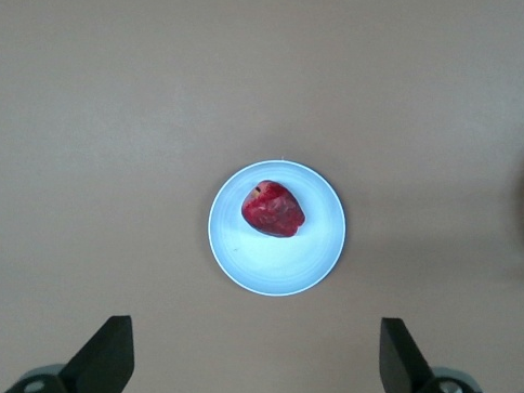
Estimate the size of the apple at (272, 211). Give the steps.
Physical size ≈ 8.5 cm
Edge pixels: (251, 190), (294, 233)
Size in the image = √((294 − 251)² + (233 − 190)²) = 61 px
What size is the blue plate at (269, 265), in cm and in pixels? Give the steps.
Physical size ≈ 20.1 cm
Edge pixels: (208, 227), (344, 227)
Size in the image = 344 − 208 = 136 px
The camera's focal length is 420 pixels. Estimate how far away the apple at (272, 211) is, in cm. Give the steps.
Distance from the camera = focal length × physical size ÷ size in the image = 420 × 8.5 ÷ 61 = 58.5 cm
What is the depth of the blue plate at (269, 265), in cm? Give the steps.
Distance from the camera = focal length × physical size ÷ size in the image = 420 × 20.1 ÷ 136 = 62.1 cm
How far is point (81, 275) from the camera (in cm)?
64.6
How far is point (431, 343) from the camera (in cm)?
64.8
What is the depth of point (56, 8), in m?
0.621
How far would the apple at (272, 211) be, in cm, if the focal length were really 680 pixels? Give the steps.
Distance from the camera = focal length × physical size ÷ size in the image = 680 × 8.5 ÷ 61 = 94.8 cm
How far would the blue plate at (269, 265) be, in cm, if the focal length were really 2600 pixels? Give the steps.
Distance from the camera = focal length × physical size ÷ size in the image = 2600 × 20.1 ÷ 136 = 384.3 cm
